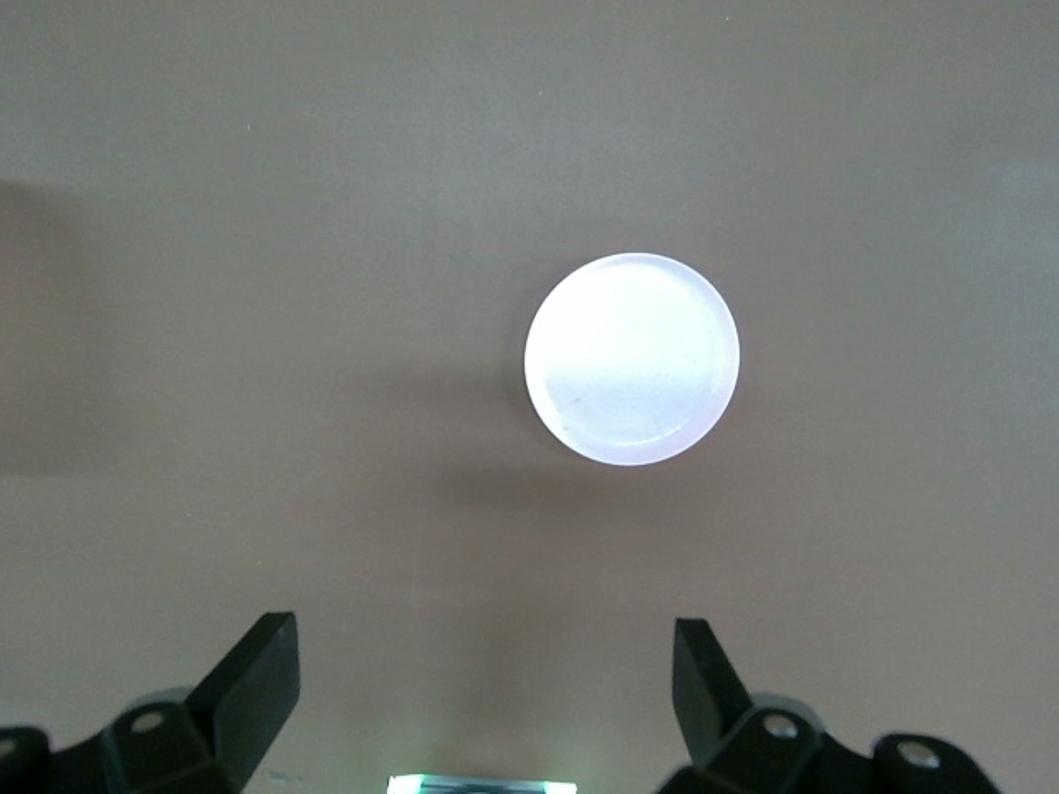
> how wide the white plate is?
18.5 centimeters
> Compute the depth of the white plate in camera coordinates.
56.3 centimeters
